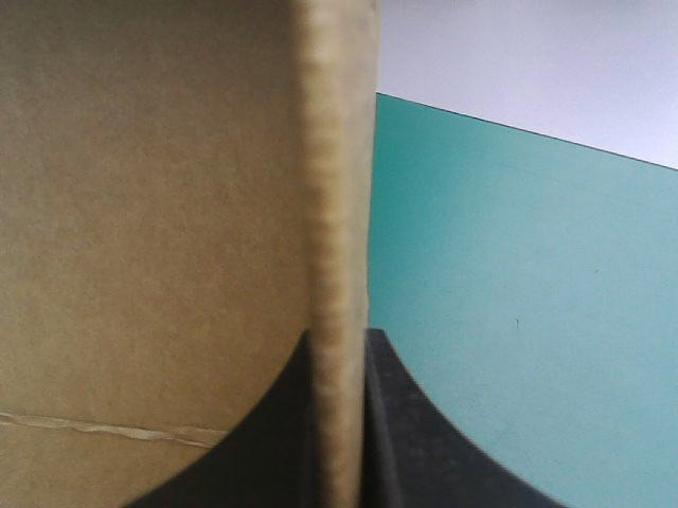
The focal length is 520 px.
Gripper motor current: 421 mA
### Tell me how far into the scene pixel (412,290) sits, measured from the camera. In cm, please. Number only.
49.8

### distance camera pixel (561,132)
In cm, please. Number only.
55.5

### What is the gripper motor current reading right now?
The gripper motor current reads 421 mA.

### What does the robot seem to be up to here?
It seems to be holding or moving in close to something made of brown cardboard, though the exact task isn't clear.

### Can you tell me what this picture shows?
A brown cardboard-like object fills the left side very close to the camera, with a dark shape at the bottom and a flat teal surface beside a pale area on the right.

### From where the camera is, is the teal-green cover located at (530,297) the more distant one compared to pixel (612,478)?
Yes

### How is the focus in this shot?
Nearest edge blurry, the rest fairly clear

